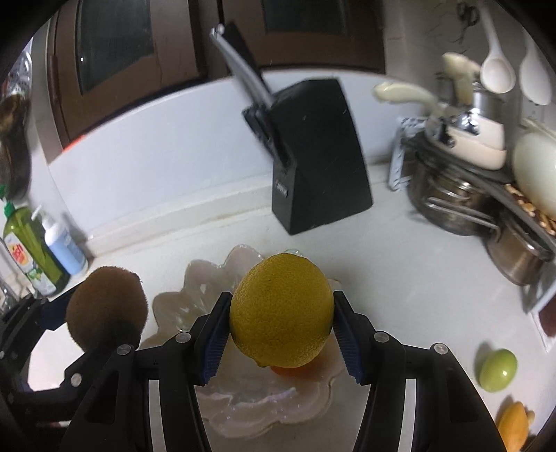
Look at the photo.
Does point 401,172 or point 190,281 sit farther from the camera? point 401,172
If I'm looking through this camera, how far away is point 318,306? 9.4 cm
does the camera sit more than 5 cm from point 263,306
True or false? true
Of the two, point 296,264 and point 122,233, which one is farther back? point 122,233
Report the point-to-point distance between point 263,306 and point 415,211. 39.9 cm
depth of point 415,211 36.5 cm
